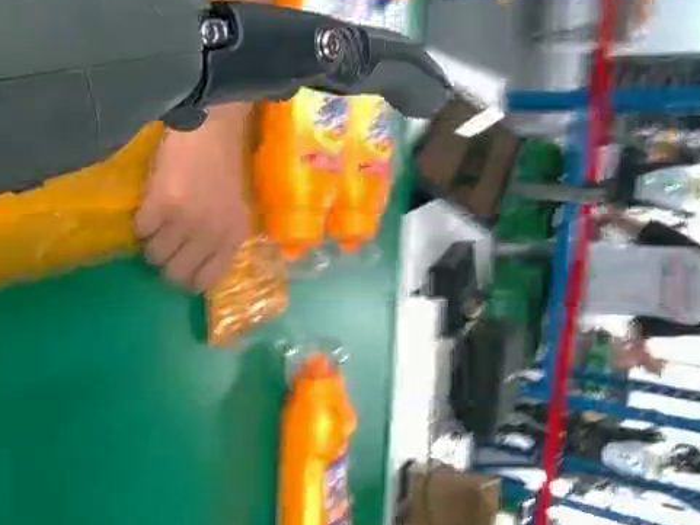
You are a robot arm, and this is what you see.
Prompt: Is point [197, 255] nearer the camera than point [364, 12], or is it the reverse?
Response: Point [197, 255].

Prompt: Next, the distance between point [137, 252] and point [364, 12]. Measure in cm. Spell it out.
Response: Twenty-seven centimetres.

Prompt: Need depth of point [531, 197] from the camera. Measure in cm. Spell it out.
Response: Two hundred twenty-eight centimetres.

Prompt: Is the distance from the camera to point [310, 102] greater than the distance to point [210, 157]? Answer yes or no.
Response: Yes.

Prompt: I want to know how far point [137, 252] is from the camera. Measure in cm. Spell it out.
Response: Forty-one centimetres.

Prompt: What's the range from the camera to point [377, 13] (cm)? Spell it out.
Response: Fifty-four centimetres.

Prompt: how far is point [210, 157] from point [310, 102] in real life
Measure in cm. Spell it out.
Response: Ten centimetres.

